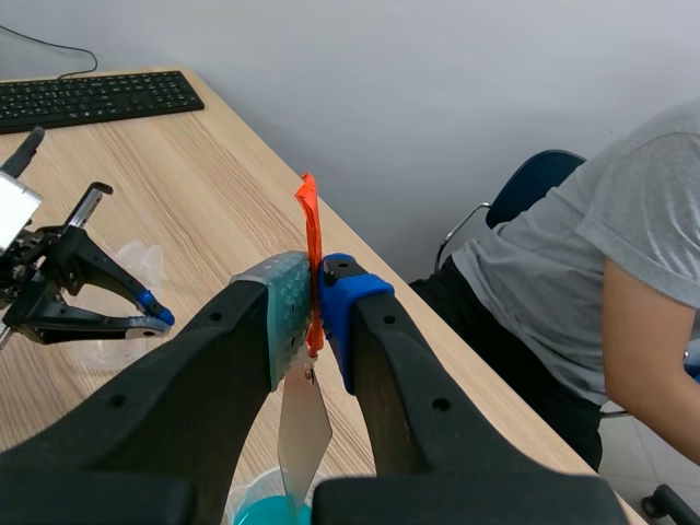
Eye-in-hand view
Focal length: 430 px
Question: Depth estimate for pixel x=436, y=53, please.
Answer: 32.2 inches.

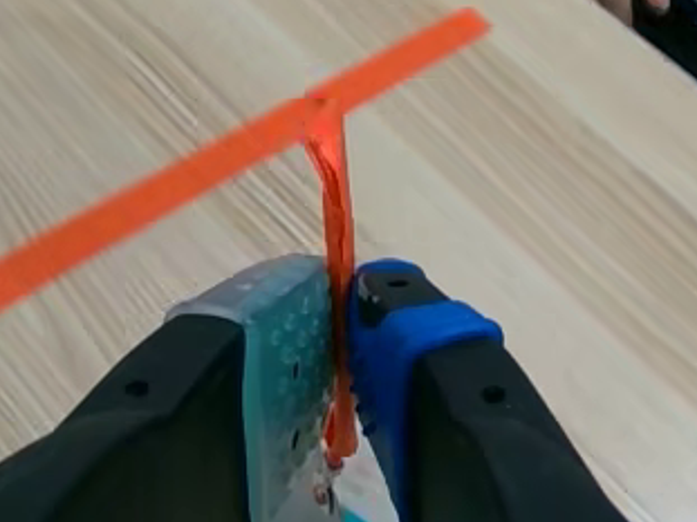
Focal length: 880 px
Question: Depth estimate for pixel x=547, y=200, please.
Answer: 14.9 inches.

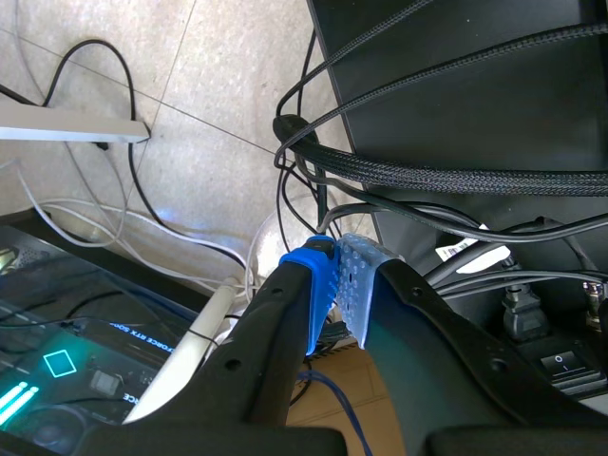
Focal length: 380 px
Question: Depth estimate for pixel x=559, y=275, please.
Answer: 8.9 inches.

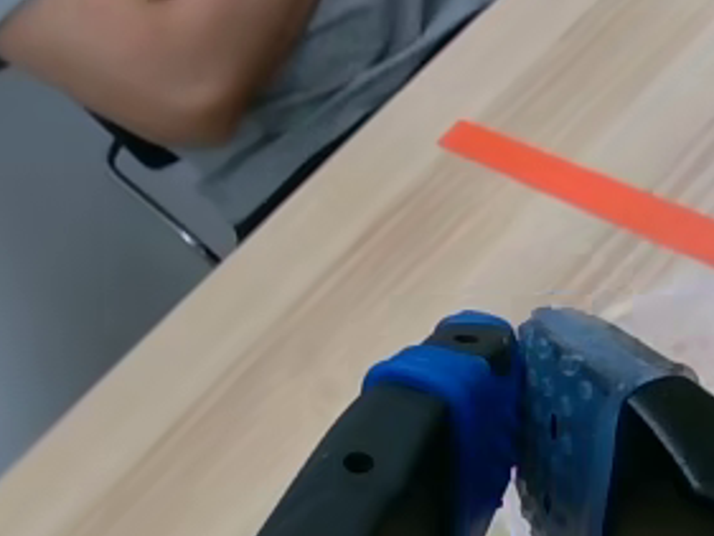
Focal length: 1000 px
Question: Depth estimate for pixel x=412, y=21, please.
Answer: 32.6 inches.

